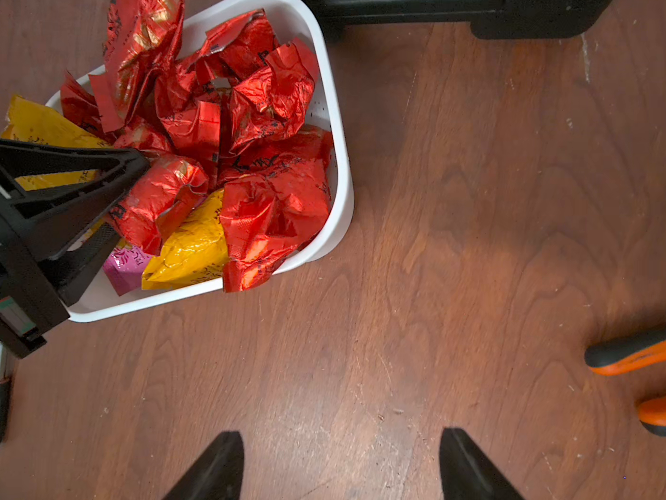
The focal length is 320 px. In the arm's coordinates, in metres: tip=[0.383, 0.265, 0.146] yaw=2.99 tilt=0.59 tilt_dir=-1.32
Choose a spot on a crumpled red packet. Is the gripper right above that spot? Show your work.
Crumpled red packet: at (158, 198)
Where the gripper would land: (395, 360)
Offset right in the image ~ -0.124 m
Offset up in the image ~ 0.092 m
Image right, in the arm's axes = (cos(yaw), sin(yaw)) = (cos(2.99), sin(2.99)) = (-0.989, 0.151)
Image up, in the arm's axes = (-sin(yaw), cos(yaw)) = (-0.151, -0.989)
Move = offset right * image right + offset up * image up = -0.124 * (-0.989, 0.151) + 0.092 * (-0.151, -0.989) = (0.109, -0.110) m
Target = tip + move = (0.383, 0.265) + (0.109, -0.110) = (0.492, 0.155) m
Length of the move = sqrt(0.109**2 + (-0.110)**2) = 0.155 m
Lined up (within 0.02 m)? 0.155 >= 0.02, so no
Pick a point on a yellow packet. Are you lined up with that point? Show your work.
Yellow packet: at (43, 126)
Where the gripper would land: (395, 360)
Offset right in the image ~ -0.213 m
Offset up in the image ~ 0.141 m
Image right, in the arm's axes = (cos(yaw), sin(yaw)) = (cos(2.99), sin(2.99)) = (-0.989, 0.151)
Image up, in the arm's axes = (-sin(yaw), cos(yaw)) = (-0.151, -0.989)
Move = offset right * image right + offset up * image up = -0.213 * (-0.989, 0.151) + 0.141 * (-0.151, -0.989) = (0.189, -0.172) m
Target = tip + move = (0.383, 0.265) + (0.189, -0.172) = (0.572, 0.093) m
Length of the move = sqrt(0.189**2 + (-0.172)**2) = 0.256 m
Lined up (within 0.02 m)? 0.256 >= 0.02, so no
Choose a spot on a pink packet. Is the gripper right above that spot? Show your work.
Pink packet: at (123, 268)
Where the gripper would land: (395, 360)
Offset right in the image ~ -0.215 m
Offset up in the image ~ 0.061 m
Image right, in the arm's axes = (cos(yaw), sin(yaw)) = (cos(2.99), sin(2.99)) = (-0.989, 0.151)
Image up, in the arm's axes = (-sin(yaw), cos(yaw)) = (-0.151, -0.989)
Move = offset right * image right + offset up * image up = -0.215 * (-0.989, 0.151) + 0.061 * (-0.151, -0.989) = (0.203, -0.093) m
Target = tip + move = (0.383, 0.265) + (0.203, -0.093) = (0.586, 0.172) m
Length of the move = sqrt(0.203**2 + (-0.093)**2) = 0.223 m
Lined up (within 0.02 m)? 0.223 >= 0.02, so no
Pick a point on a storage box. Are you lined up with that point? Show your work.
Storage box: at (342, 183)
Where the gripper would land: (395, 360)
Offset right in the image ~ -0.021 m
Offset up in the image ~ 0.098 m
Image right, in the arm's axes = (cos(yaw), sin(yaw)) = (cos(2.99), sin(2.99)) = (-0.989, 0.151)
Image up, in the arm's axes = (-sin(yaw), cos(yaw)) = (-0.151, -0.989)
Move = offset right * image right + offset up * image up = -0.021 * (-0.989, 0.151) + 0.098 * (-0.151, -0.989) = (0.006, -0.100) m
Target = tip + move = (0.383, 0.265) + (0.006, -0.100) = (0.389, 0.165) m
Length of the move = sqrt(0.006**2 + (-0.100)**2) = 0.100 m
Lined up (within 0.02 m)? 0.100 >= 0.02, so no
